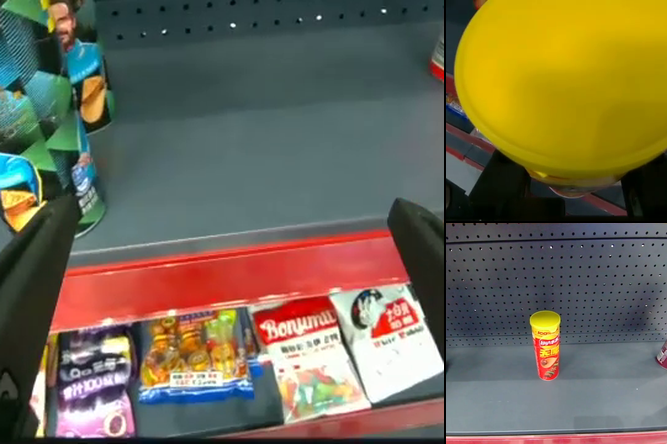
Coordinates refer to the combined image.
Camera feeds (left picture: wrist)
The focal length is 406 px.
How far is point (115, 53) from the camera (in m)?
0.43
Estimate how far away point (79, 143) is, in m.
0.23
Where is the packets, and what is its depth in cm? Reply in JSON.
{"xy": [306, 358], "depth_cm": 58.3}
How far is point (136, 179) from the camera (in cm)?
29.3
